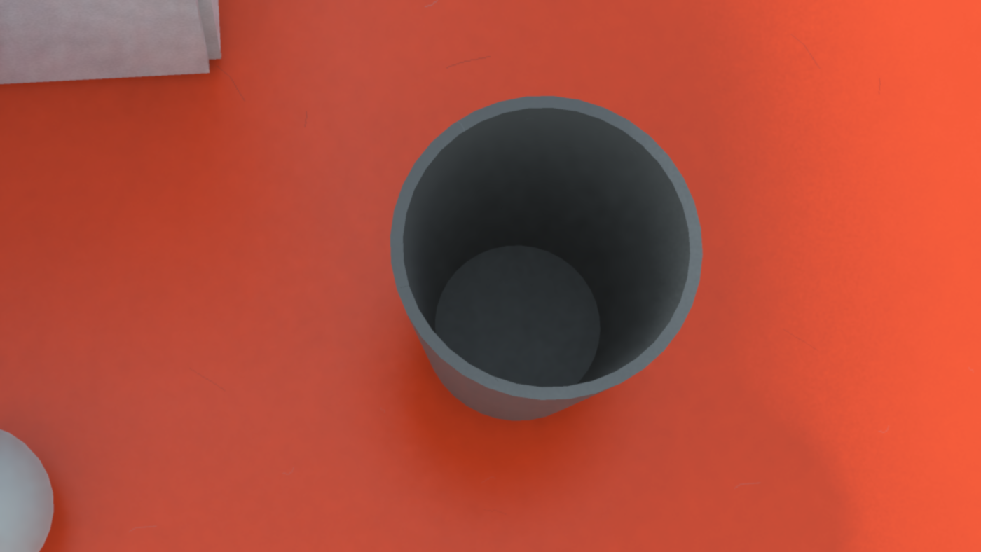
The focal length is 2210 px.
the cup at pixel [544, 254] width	7.4 centimetres
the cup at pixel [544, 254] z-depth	61.4 centimetres
